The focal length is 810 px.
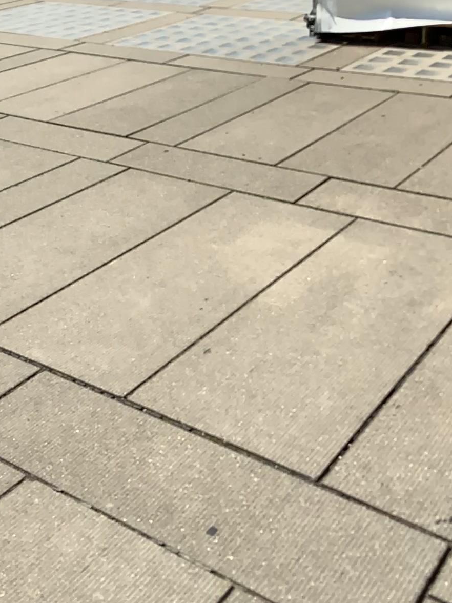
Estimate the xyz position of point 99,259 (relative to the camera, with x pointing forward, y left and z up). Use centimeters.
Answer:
(368, 57, 19)

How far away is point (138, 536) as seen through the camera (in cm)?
222

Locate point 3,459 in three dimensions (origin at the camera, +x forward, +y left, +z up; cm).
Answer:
(253, 67, -47)

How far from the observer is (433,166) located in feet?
14.7

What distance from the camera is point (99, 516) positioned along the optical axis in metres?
2.29

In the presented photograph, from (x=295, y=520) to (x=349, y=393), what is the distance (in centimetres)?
59

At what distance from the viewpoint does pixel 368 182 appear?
4.32m

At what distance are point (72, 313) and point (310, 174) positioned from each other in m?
1.75

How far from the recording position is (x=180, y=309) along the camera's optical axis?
3264 millimetres

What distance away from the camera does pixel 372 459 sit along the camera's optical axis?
2409mm

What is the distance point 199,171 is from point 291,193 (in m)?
0.66

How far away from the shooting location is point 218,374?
286cm

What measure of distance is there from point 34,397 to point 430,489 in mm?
1324

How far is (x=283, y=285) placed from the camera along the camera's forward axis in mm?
3373

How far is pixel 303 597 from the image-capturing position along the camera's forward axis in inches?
79.4

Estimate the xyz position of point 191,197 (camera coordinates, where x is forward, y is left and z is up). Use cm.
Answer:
(425, 18, 54)
